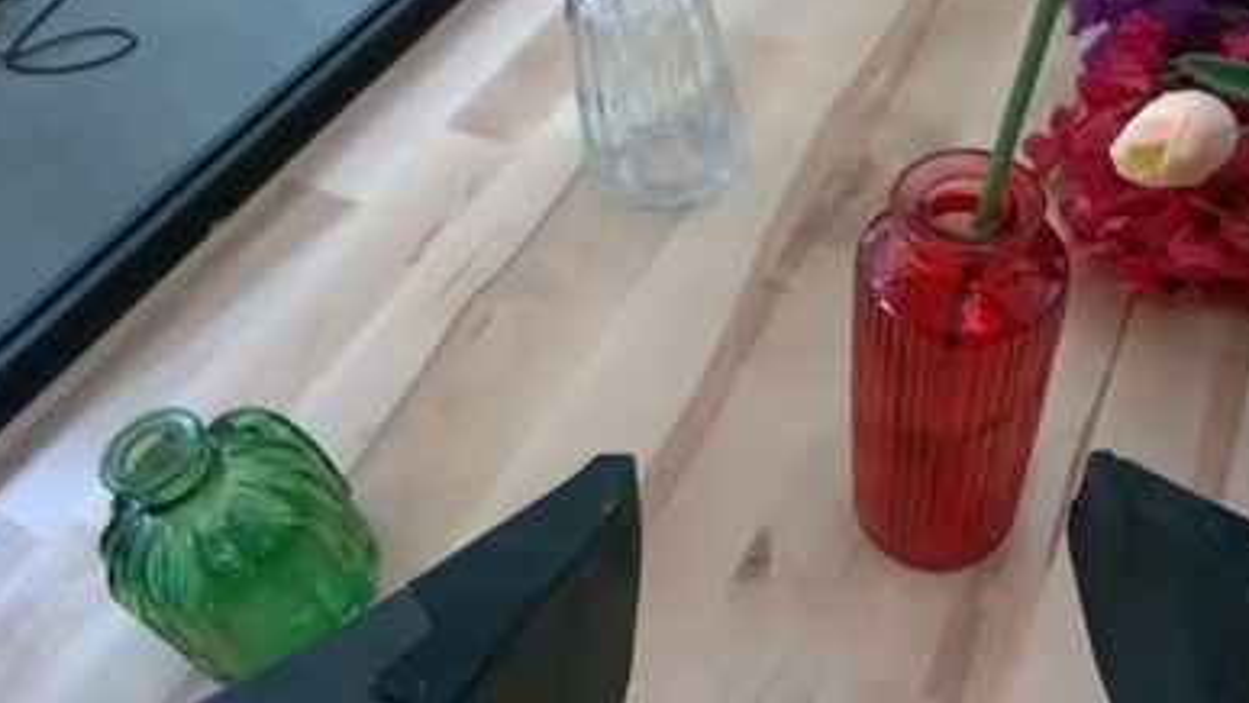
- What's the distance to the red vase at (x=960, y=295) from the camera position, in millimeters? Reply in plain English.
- In camera coordinates, the red vase at (x=960, y=295) has a depth of 236 millimeters.
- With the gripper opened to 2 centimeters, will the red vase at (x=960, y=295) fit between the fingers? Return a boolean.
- false
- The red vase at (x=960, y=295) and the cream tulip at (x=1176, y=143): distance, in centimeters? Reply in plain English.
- Between the red vase at (x=960, y=295) and the cream tulip at (x=1176, y=143), the distance is 14.4 centimeters.
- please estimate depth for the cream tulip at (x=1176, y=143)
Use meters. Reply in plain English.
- The depth of the cream tulip at (x=1176, y=143) is 0.337 meters.
